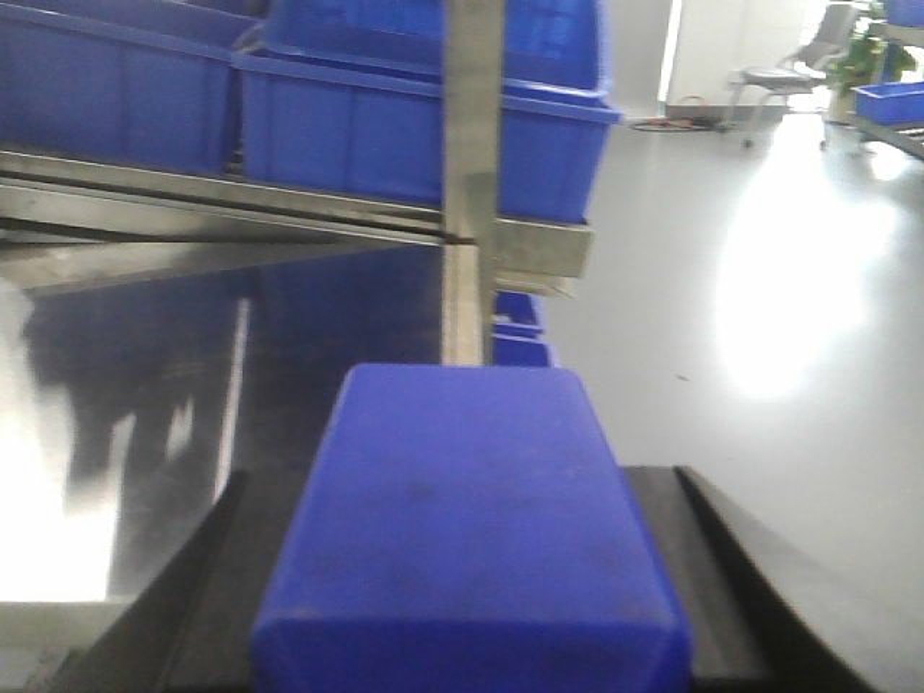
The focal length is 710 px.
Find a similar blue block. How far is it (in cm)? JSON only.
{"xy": [469, 549], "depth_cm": 7.6}
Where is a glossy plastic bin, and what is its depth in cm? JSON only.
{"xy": [113, 80], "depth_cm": 86.8}
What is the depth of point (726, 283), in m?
2.490
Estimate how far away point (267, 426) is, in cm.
50.8
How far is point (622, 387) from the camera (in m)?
1.898
